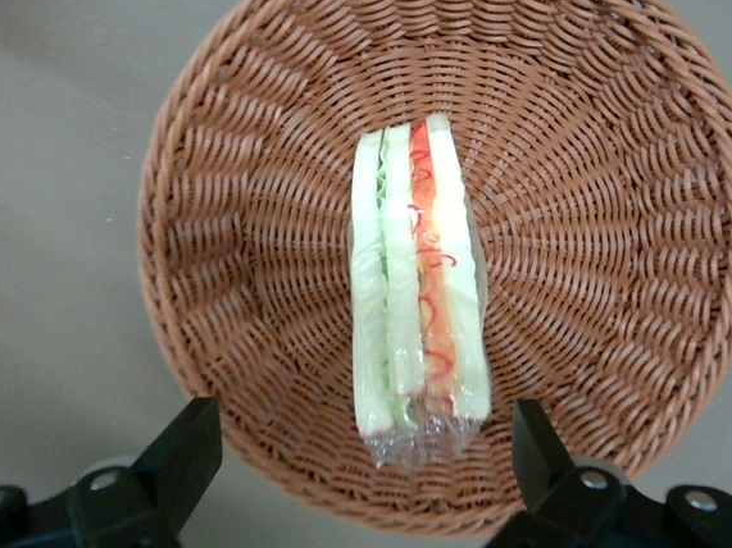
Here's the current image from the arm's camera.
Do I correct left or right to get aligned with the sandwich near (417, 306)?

right

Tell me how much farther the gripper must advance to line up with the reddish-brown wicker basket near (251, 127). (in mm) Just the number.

115

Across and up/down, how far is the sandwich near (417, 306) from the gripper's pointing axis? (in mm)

right 16, then up 28

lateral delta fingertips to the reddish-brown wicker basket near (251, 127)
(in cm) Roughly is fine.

left 7

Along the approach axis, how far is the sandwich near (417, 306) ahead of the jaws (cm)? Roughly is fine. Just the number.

2

